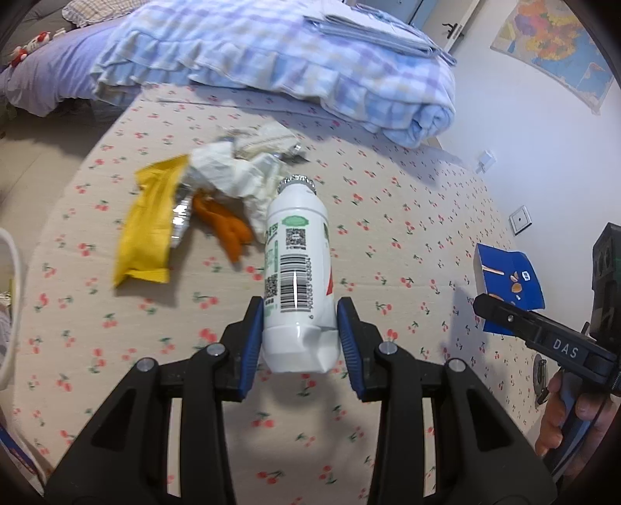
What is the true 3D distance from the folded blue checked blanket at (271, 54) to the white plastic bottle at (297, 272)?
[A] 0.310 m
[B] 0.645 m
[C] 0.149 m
[A]

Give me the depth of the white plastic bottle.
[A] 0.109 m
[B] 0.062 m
[A]

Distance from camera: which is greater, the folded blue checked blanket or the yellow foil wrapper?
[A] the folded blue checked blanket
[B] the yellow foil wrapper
[A]

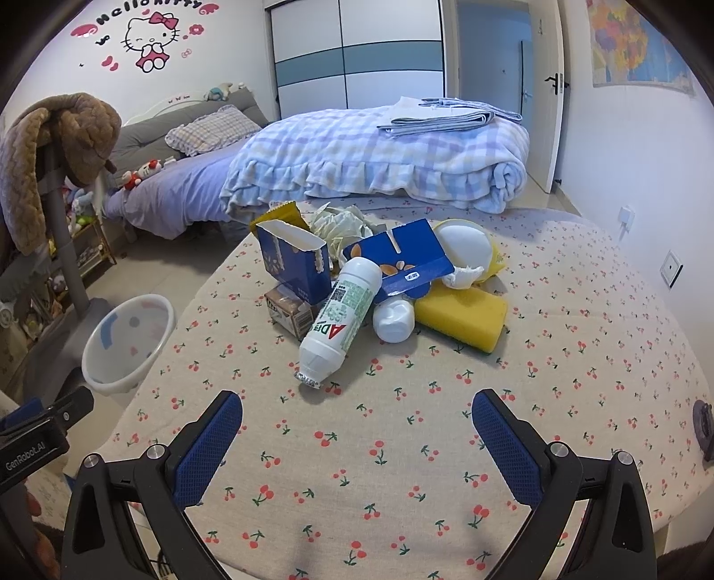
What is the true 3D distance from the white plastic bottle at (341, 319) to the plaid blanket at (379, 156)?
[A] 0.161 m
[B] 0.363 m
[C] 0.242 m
[B]

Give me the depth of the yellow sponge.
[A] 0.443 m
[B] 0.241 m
[B]

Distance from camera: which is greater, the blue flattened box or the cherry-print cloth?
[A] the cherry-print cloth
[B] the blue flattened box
[B]

